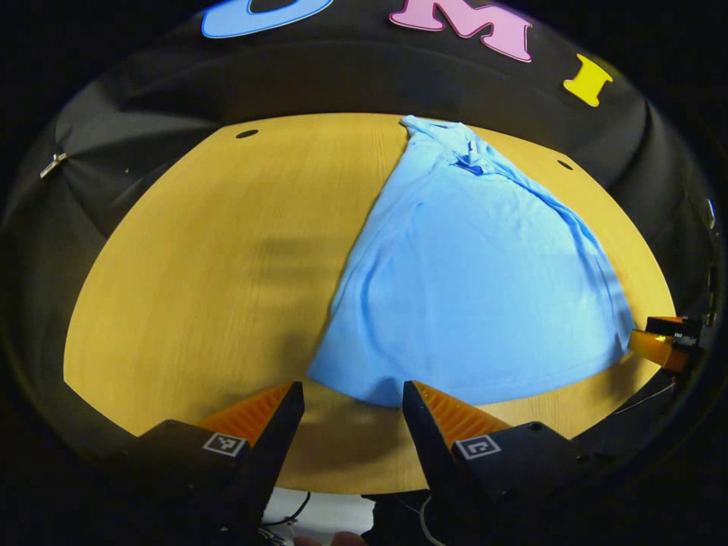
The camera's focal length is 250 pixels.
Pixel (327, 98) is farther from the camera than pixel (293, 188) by 0.148 m.
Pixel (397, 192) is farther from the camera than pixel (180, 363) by 0.116 m.
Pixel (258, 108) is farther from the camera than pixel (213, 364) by 0.271 m.
